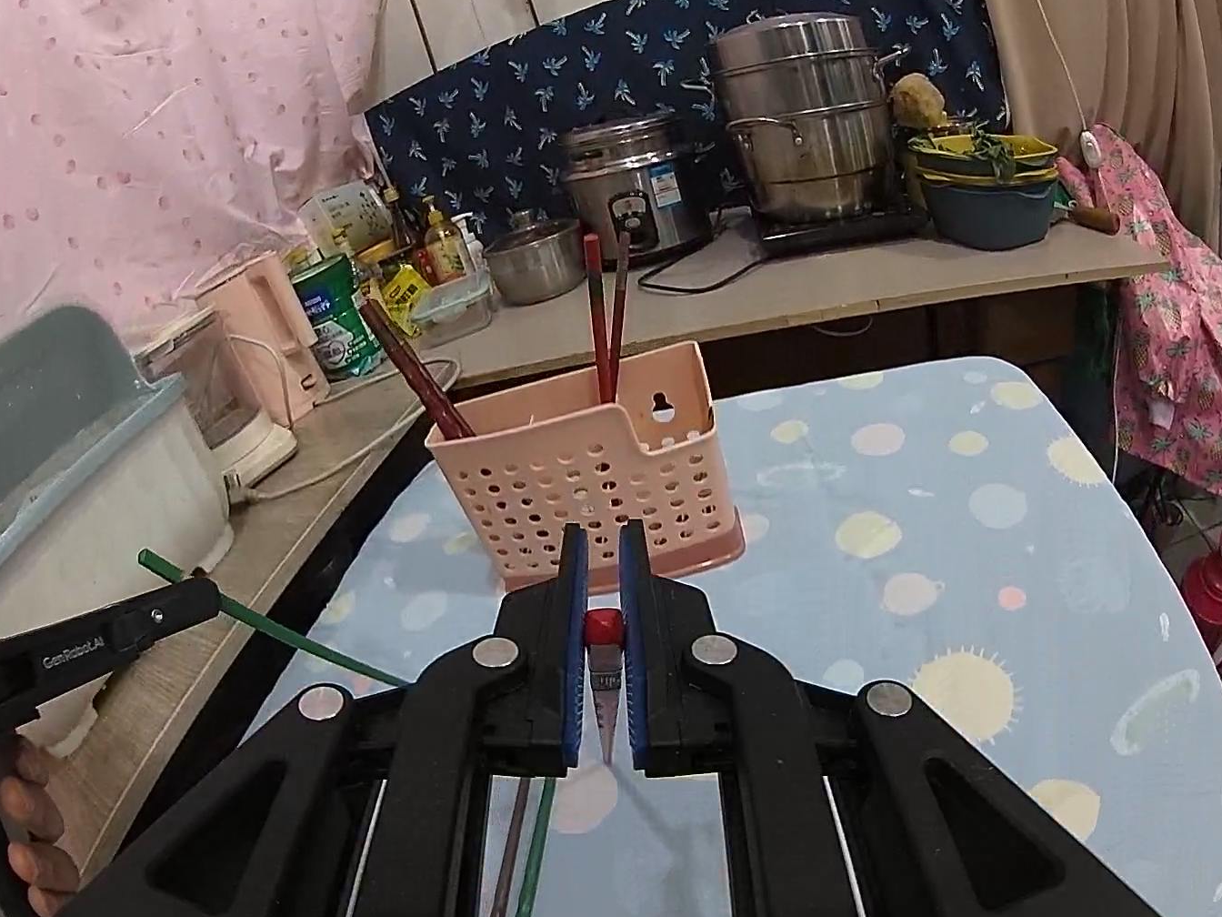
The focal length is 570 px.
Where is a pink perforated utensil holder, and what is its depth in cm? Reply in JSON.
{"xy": [548, 458], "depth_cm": 34.9}
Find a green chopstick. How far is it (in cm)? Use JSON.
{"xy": [548, 787], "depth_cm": 26.5}
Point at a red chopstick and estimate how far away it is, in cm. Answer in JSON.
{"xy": [447, 418], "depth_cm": 39.2}
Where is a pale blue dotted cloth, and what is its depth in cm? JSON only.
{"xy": [932, 529], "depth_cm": 33.9}
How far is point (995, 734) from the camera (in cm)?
20.0
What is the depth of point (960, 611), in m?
0.274
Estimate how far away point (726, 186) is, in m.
1.163
